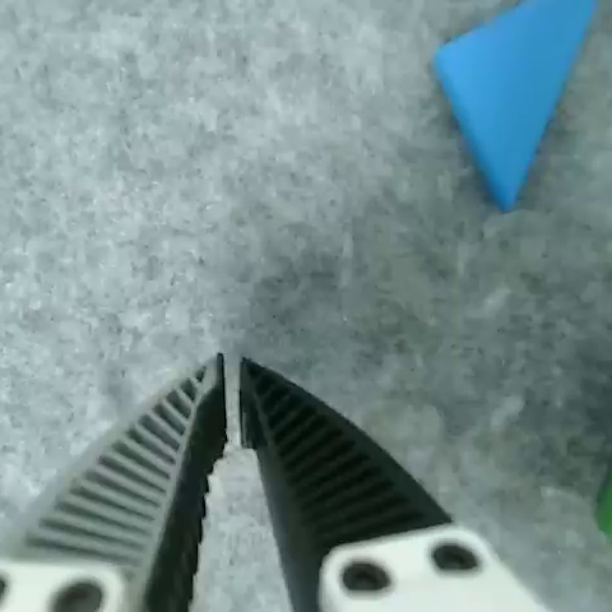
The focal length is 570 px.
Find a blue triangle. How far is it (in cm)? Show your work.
Location: (501, 73)
Endpoints: (436, 57), (554, 107)
Span in the image = sqrt((554 - 436)^2 + (107 - 57)^2) = 128 px
Physical span ≈ 2.4 cm
Distance = focal length * physical span / span in the image = 570 * 2.4 / 128 = 10.7 cm
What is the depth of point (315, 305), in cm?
12.7
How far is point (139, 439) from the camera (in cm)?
9.9
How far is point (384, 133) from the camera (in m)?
0.120
